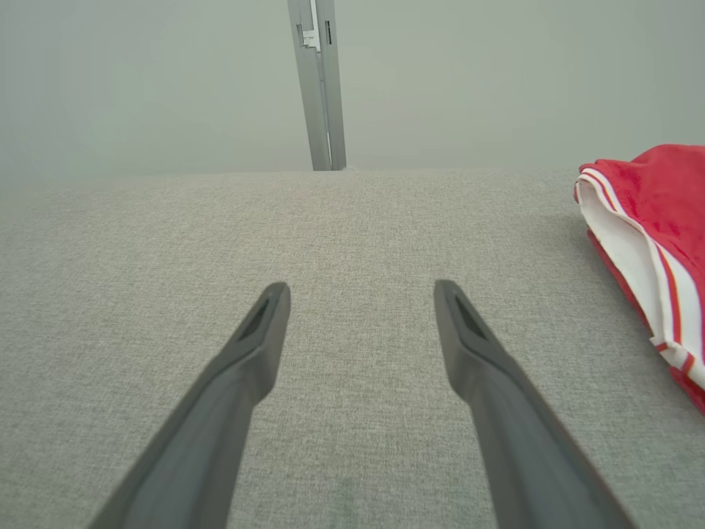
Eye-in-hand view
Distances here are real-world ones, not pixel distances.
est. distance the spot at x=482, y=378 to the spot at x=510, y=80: 0.688 meters.
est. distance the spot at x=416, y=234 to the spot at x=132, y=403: 0.225 meters.
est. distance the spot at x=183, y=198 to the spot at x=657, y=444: 0.426 meters.
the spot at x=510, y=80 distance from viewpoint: 0.622 meters.
